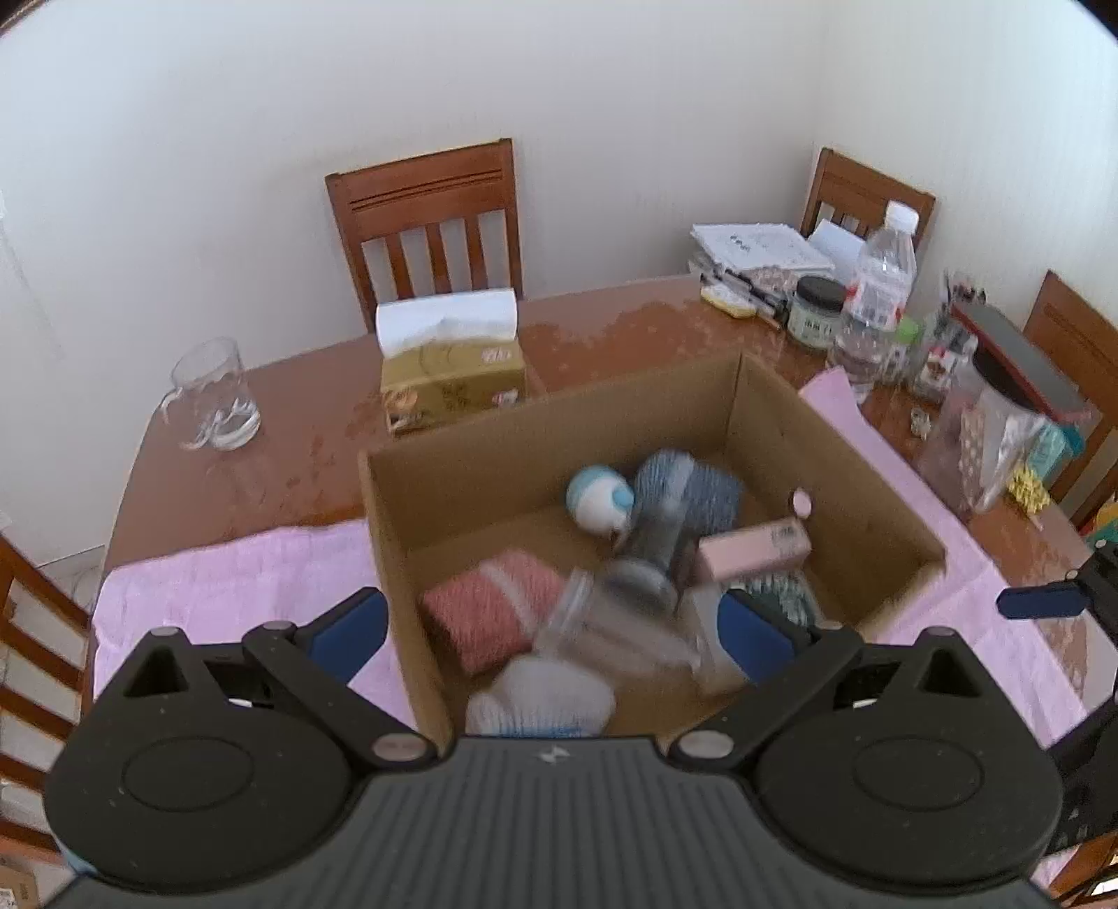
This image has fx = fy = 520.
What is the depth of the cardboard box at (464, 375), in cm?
45.9
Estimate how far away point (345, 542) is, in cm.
38.1
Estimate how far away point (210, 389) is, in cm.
41.5
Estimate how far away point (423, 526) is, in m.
0.362
